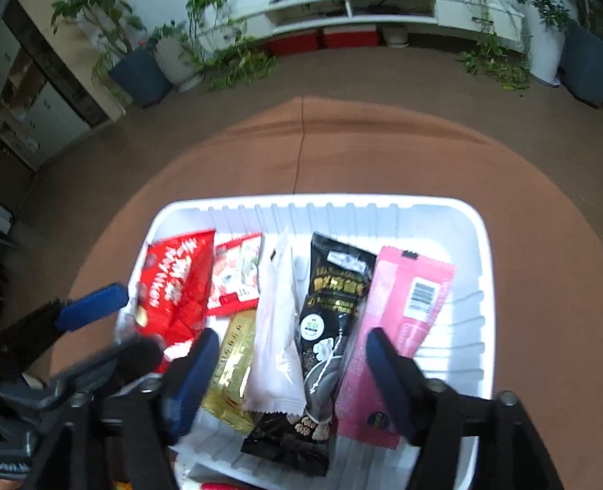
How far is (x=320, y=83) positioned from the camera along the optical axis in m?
1.233

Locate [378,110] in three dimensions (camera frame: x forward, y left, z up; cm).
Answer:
(27.1, -8.8, 15.5)

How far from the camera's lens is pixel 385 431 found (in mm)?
127

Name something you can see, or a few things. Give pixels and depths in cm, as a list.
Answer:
- small red-and-white packet (236, 269): 21.4 cm
- brown tablecloth (379, 153): 25.2 cm
- pink packet (405, 310): 14.6 cm
- gold bar (234, 365): 16.5 cm
- white tray (473, 240): 16.0 cm
- black packet (328, 310): 15.8 cm

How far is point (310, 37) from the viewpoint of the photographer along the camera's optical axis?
4.546 feet

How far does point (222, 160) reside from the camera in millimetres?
303

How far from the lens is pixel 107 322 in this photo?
231 millimetres

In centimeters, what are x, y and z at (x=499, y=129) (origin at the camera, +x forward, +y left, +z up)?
(82.0, -82.3, 49.8)

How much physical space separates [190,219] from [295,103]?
0.617 ft

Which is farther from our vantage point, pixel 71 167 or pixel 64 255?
pixel 71 167

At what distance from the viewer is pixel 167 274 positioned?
192 mm

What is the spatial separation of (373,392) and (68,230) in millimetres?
2191

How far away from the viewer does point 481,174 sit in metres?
0.214

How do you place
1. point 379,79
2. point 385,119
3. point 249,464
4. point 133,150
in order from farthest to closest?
point 133,150
point 379,79
point 385,119
point 249,464

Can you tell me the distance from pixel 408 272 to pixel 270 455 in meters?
0.144

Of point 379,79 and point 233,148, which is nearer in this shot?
point 233,148

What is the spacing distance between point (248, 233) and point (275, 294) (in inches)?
3.26

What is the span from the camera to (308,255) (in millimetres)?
212
